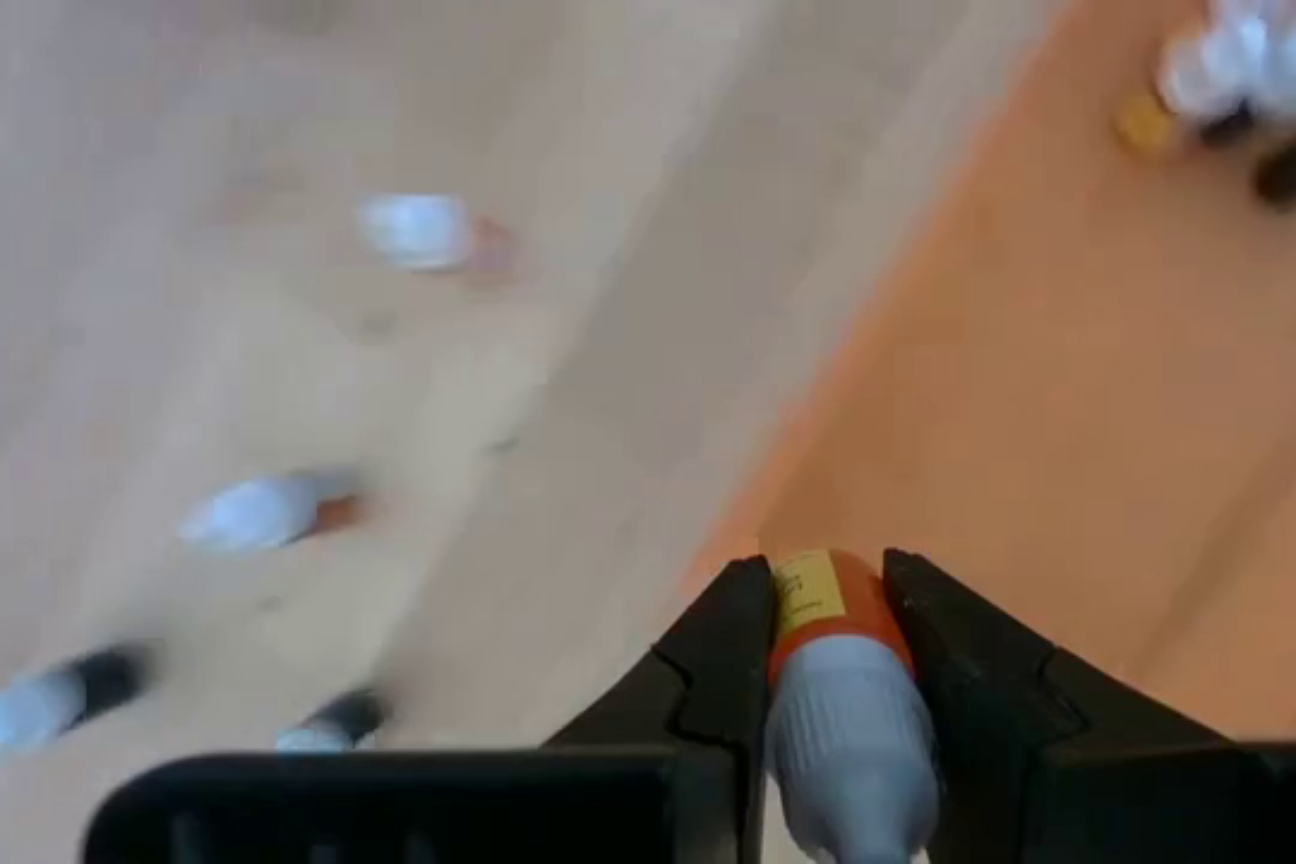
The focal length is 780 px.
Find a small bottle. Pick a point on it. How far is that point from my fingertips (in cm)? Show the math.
Where the fingertips would meet: pixel (817, 575), depth: about 11.0 cm
Small bottle: pixel (54, 699), depth: about 21.1 cm
Forward = object depth - fingertip depth = 21.1 - 11.0 = 10.1 cm
Right of the fingertips: about -20.0 cm
Down from the fingertips: about 5.2 cm
Distance = sqrt(forward^2 + right^2 + down^2) = sqrt(10.1^2 + (-20.0)^2 + 5.2^2) = 23.0 cm
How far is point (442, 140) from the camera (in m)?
0.23
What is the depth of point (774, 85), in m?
0.22
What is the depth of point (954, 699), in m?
0.07
